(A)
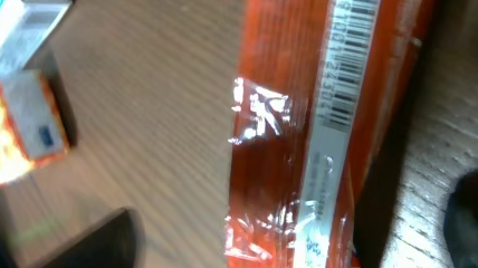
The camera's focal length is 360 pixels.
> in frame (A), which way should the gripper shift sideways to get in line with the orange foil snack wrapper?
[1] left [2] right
1
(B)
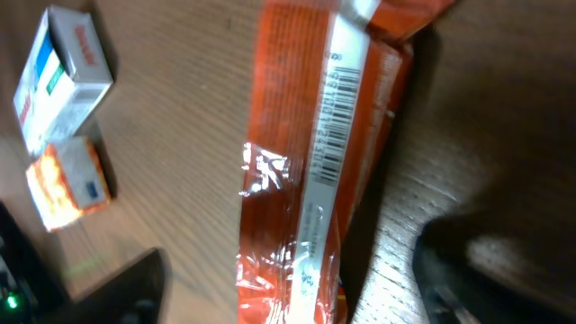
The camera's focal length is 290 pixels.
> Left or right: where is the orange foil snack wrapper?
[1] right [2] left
2
